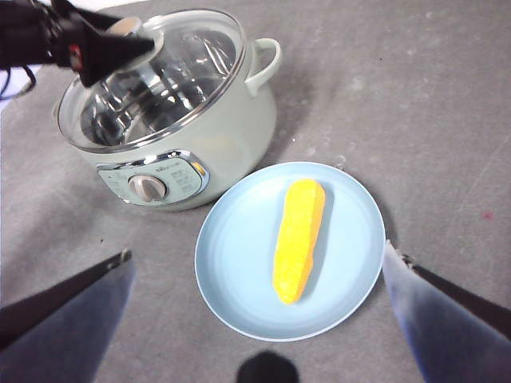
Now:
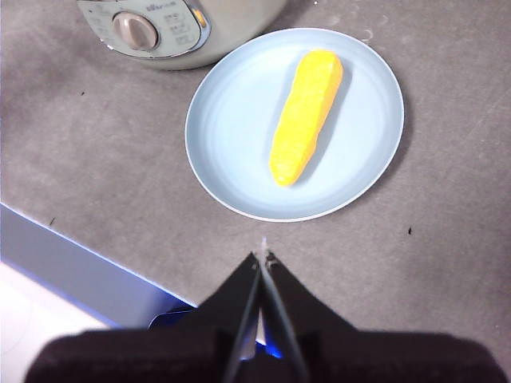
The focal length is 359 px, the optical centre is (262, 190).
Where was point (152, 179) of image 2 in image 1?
[167, 313]
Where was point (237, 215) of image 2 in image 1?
[250, 338]
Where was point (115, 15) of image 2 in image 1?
[130, 178]
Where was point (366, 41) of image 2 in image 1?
[341, 165]
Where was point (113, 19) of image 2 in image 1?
[129, 181]
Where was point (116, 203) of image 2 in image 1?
[135, 342]
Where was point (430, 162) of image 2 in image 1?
[418, 263]
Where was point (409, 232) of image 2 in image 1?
hidden
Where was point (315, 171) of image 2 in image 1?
[317, 284]
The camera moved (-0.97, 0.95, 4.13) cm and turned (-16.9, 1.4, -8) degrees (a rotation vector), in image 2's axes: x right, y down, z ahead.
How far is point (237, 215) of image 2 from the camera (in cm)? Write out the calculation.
In image 1: (250, 338)
Lens distortion: small
Without the rotation = (250, 338) rotated by (16.9, -1.4, 8) degrees = (230, 222)
Shift in x = 230 - 237 = -7 px, too small to triangulate
Depth by eye: about 33.1 cm
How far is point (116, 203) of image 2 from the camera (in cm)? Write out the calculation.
In image 1: (135, 342)
Lens distortion: small
Without the rotation = (135, 342) rotated by (16.9, -1.4, 8) degrees = (122, 211)
Shift in y = 211 - 203 = 8 px, too small to triangulate
Depth by eye: about 36.4 cm
